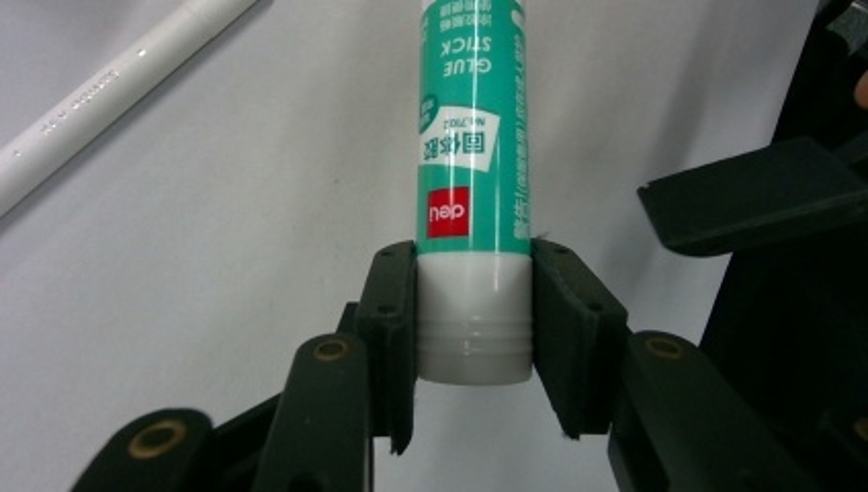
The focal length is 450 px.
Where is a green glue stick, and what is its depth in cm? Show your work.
Pixel: (473, 322)
Endpoints: (418, 192), (529, 192)
Apparent size = 529 − 418 = 111 px
Physical size ≈ 2.1 cm
Depth = focal length × physical size / apparent size = 450 × 2.1 / 111 = 8.5 cm
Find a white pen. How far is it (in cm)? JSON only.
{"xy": [76, 119], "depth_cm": 13.8}
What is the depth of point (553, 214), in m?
0.162
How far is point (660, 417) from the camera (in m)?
0.053
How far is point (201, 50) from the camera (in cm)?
15.6
